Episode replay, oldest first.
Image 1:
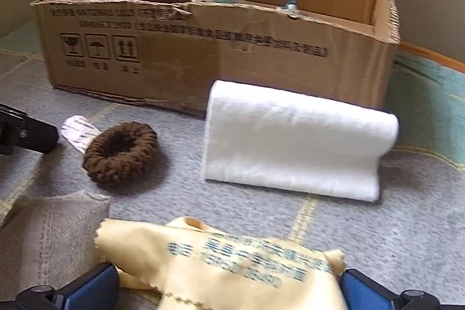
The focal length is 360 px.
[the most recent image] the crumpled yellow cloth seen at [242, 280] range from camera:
12.6 cm
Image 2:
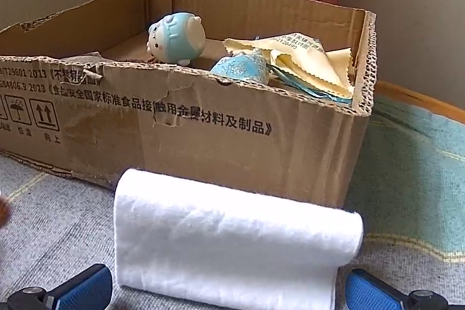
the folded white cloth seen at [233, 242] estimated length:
9.2 cm
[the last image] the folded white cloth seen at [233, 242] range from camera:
13.6 cm
